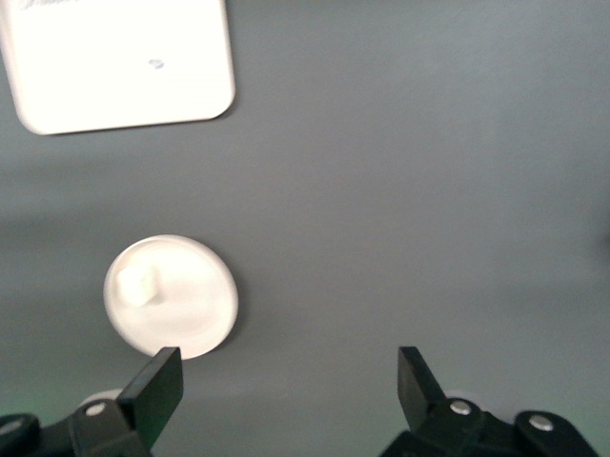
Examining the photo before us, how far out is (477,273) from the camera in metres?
0.552

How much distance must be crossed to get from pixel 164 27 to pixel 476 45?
417 millimetres

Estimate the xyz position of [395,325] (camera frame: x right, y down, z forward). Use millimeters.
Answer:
(137, 149, 575)

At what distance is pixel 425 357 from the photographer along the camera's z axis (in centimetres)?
58.5

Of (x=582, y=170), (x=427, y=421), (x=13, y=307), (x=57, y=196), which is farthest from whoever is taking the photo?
(x=13, y=307)

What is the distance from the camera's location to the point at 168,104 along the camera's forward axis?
0.512m

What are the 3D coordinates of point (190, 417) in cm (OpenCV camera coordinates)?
(-20.1, 32.1, 62.6)

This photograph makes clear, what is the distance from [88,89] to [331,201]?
1.235 ft

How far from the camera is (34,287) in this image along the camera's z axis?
587mm

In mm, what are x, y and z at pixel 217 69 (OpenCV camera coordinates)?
(-122, -219, 500)

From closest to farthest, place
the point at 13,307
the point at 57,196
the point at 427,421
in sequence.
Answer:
the point at 427,421 < the point at 57,196 < the point at 13,307

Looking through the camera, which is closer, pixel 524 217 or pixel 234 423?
pixel 524 217

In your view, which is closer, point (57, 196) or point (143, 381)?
point (143, 381)

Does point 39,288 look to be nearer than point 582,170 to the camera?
No

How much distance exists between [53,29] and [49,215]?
0.264m

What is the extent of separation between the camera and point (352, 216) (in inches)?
21.28

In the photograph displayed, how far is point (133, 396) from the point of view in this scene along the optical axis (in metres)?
0.115

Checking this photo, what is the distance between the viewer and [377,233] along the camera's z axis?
1.787 feet

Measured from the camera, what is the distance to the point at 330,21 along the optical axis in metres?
0.485

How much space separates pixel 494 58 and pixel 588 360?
48.4 cm

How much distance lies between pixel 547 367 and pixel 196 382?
0.568 m

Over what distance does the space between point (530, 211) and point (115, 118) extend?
0.609 m

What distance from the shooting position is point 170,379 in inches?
5.53
